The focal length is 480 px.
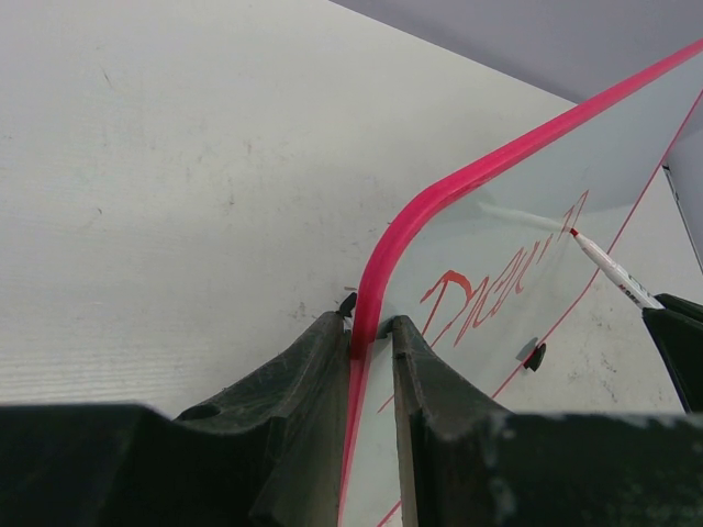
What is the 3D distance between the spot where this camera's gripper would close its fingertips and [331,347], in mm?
39

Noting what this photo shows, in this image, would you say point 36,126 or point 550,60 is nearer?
point 36,126

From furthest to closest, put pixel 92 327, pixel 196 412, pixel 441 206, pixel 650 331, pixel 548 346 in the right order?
pixel 548 346, pixel 92 327, pixel 650 331, pixel 441 206, pixel 196 412

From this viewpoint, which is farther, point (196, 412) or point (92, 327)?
point (92, 327)

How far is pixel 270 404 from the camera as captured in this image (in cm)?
7.9

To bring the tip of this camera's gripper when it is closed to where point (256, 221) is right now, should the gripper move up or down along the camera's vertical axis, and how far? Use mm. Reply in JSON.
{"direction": "up", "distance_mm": 54}

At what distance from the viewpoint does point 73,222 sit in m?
0.34

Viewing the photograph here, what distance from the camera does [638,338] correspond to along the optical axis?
61.4 cm

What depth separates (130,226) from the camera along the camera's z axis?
13.96 inches

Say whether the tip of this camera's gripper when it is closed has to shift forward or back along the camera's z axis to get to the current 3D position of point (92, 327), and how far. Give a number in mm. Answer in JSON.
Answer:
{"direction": "forward", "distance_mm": 170}

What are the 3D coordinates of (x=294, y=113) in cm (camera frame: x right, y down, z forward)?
(-5.4, -14.6, 47.0)

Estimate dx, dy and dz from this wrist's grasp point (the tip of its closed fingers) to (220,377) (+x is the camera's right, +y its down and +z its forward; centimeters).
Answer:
(-9.8, 6.2, 19.5)

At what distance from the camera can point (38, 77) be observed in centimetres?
36.5

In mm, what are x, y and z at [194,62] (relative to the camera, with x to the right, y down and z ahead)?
(-139, -181, 436)

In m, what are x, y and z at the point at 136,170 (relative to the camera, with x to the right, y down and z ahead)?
(-0.163, -0.070, 0.373)

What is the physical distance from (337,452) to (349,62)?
501mm

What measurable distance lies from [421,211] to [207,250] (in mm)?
286

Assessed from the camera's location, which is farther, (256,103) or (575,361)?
(575,361)

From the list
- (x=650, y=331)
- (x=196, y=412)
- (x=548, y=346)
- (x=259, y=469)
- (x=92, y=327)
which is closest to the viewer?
(x=259, y=469)

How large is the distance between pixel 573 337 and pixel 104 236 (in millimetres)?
496

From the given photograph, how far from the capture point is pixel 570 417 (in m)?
0.03

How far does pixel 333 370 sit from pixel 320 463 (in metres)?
0.02

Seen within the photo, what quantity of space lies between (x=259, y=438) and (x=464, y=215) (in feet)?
0.34

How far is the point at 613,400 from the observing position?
21.39 inches

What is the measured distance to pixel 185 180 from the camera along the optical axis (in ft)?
1.27

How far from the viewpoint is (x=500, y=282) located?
21.7 cm

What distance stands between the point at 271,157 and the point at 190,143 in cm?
7.0
